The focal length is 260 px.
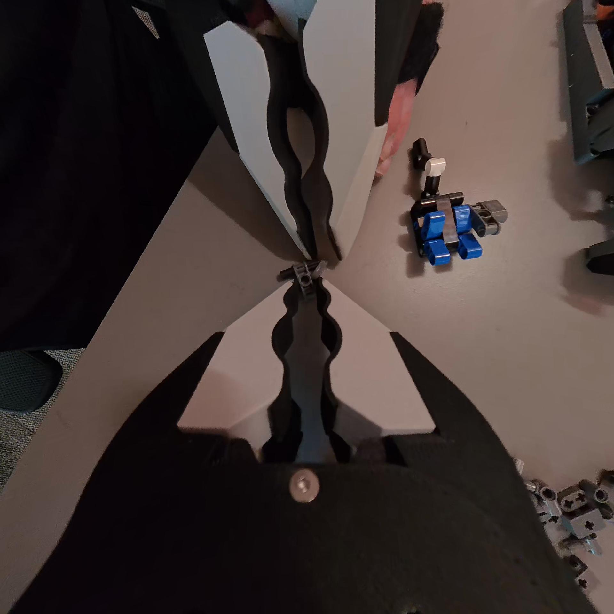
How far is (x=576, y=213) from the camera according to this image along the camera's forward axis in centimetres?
15.4

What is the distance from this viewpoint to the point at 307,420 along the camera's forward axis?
0.494 feet

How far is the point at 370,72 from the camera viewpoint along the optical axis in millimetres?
88

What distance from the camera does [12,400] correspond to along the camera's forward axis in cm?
29.6

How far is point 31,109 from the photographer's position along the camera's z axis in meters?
0.132

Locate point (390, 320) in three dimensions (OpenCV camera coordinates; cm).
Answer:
(5.0, 0.8, 15.4)

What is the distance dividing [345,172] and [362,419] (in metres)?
0.096

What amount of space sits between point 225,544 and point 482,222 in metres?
0.161

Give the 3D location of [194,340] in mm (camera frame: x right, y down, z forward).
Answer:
(-68, 20, 156)

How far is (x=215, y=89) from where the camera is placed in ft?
0.359

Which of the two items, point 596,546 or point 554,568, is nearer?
point 554,568

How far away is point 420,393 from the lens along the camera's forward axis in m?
0.072

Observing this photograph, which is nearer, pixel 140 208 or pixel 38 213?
pixel 38 213

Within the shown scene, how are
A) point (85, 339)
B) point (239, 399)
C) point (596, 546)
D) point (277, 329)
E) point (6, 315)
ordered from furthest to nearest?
point (85, 339) > point (6, 315) > point (596, 546) > point (277, 329) > point (239, 399)

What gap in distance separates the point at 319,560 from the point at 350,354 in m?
0.052

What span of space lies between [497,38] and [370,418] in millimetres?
246

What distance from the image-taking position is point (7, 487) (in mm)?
151
